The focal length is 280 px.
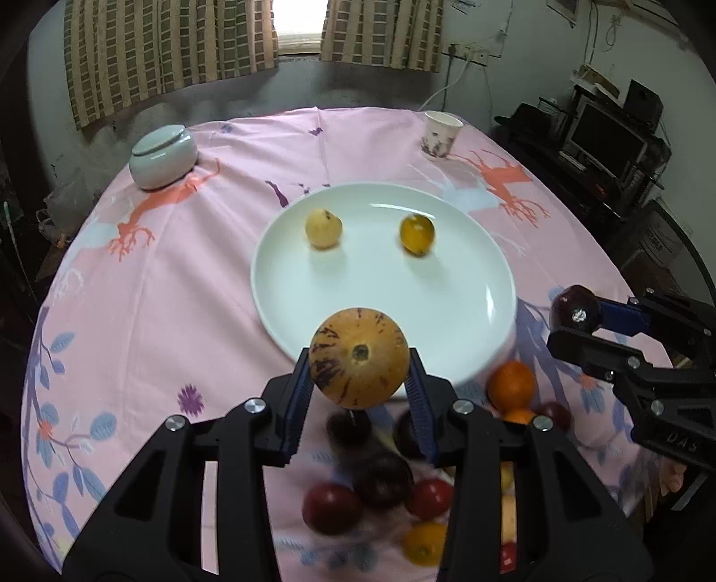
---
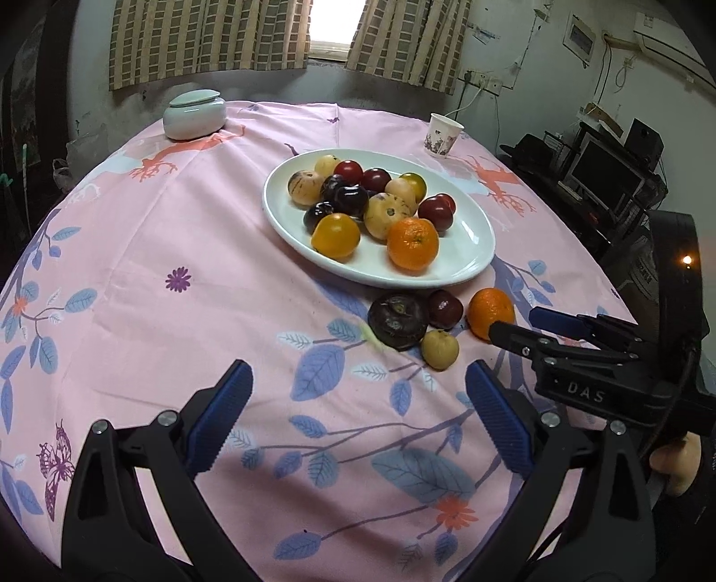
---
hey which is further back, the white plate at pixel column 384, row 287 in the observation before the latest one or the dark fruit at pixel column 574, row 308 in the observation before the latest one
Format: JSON {"value": "white plate"}
